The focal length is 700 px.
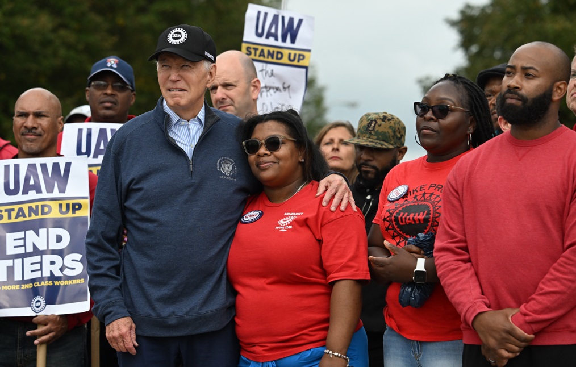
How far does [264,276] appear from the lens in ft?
13.2

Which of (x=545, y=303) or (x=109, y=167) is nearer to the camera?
(x=545, y=303)

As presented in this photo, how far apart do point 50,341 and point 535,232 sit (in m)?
3.39

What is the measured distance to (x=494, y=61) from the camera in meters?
25.8

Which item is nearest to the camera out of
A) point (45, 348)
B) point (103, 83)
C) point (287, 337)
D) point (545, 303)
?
point (545, 303)

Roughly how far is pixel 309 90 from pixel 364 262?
4914cm

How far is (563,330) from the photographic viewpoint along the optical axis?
321 centimetres

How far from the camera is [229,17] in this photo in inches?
1000

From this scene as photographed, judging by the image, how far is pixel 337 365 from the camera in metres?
3.81

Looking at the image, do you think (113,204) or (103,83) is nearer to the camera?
(113,204)

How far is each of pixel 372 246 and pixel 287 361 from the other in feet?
2.86

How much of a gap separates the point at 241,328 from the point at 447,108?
174 cm

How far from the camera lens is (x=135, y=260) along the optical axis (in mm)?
4070

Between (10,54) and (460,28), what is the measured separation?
22196 millimetres

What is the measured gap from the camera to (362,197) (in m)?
5.54

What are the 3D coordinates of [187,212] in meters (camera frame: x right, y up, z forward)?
(-0.58, -0.17, 4.06)

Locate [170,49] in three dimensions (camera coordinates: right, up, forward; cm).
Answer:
(-70, 80, 419)

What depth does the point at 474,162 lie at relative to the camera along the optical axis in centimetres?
363

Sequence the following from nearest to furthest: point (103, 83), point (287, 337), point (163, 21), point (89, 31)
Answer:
point (287, 337), point (103, 83), point (89, 31), point (163, 21)

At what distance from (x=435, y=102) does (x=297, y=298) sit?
1.39 metres

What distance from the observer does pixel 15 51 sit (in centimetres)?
1680

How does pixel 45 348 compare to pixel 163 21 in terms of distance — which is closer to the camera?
pixel 45 348

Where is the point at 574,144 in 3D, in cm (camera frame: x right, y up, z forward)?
(136, 19, 333)
